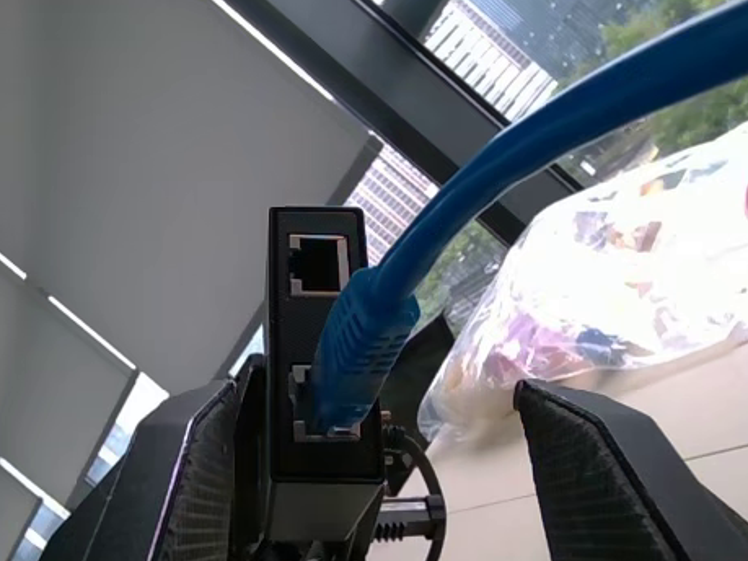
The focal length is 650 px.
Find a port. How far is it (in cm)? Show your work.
Pixel: (316, 265)
Edge pixels: (319, 235), (319, 295)
Apparent size = 295 - 235 = 60 px
Real size: about 1.2 cm
Depth = focal length * real size / apparent size = 650 * 1.2 / 60 = 13.0 cm
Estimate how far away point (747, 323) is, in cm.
40.5
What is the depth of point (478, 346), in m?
0.610
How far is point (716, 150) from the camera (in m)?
0.525
